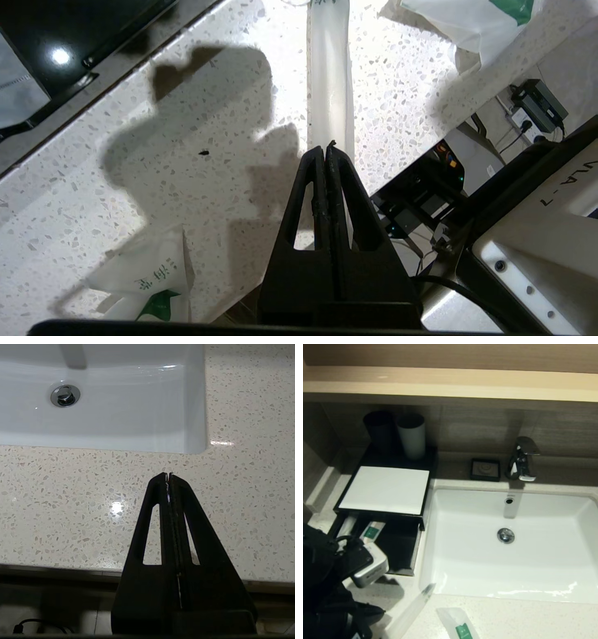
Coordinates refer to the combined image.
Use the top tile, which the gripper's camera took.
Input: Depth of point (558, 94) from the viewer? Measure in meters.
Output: ~1.215 meters
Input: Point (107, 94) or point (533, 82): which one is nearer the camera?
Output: point (107, 94)
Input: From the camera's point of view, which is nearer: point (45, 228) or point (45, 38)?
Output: point (45, 38)
